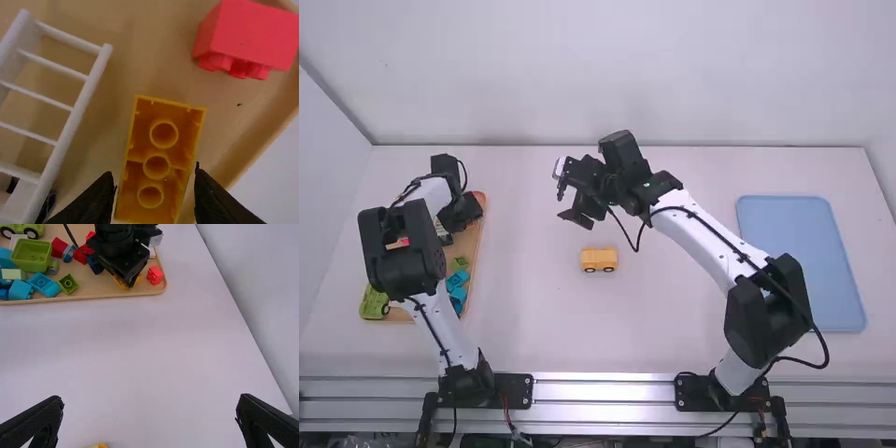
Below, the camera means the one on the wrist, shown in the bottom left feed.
1. How far should you strafe to line up with the wooden tray at pixel column 93, row 293? (Unit: cm) Tell me briefly.
12.7 cm left to line up with the wooden tray at pixel column 93, row 293.
2. Range to the wooden tray at pixel column 93, row 293? (Unit: cm) Tell me briefly.
Roughly 40.7 cm from the viewpoint.
